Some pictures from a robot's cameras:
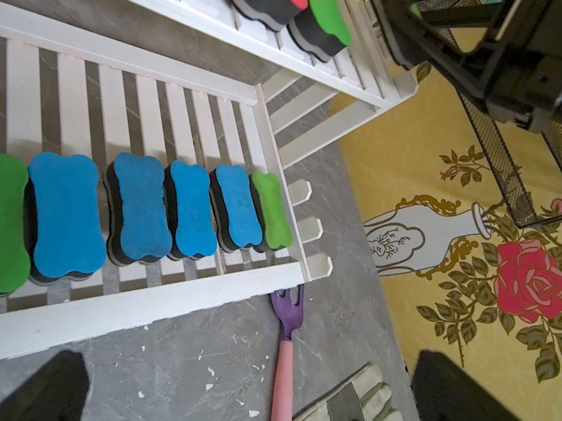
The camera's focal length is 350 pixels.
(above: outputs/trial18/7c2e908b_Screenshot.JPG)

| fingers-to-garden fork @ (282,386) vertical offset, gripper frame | 0.330 metres down |
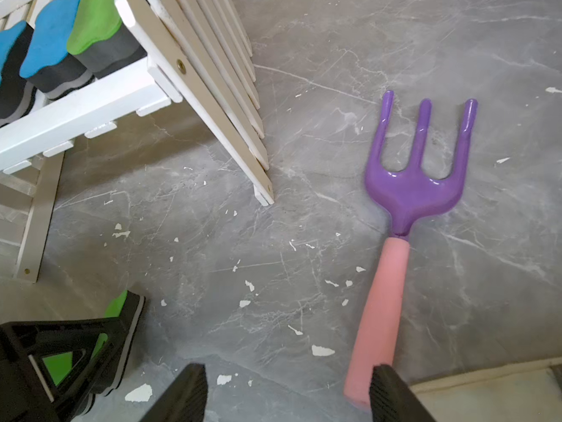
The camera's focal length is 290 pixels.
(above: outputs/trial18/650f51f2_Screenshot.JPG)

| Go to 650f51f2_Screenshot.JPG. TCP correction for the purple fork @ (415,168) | 0.103 metres right, 0.019 metres up |
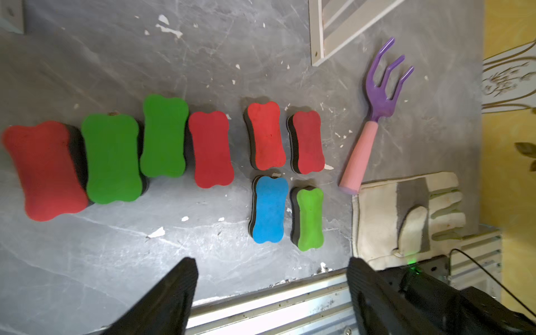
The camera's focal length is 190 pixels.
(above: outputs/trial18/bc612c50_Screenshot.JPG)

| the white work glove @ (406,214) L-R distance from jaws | 0.229 metres right |
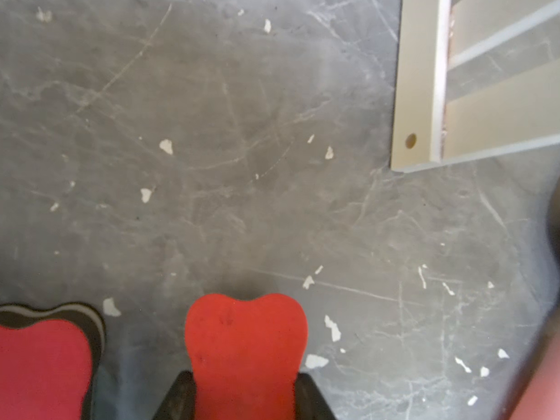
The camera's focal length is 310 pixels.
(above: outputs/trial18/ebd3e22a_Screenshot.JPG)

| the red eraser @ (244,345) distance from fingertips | 0.015 metres |
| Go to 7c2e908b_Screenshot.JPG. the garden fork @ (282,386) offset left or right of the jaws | 0.047 metres right |
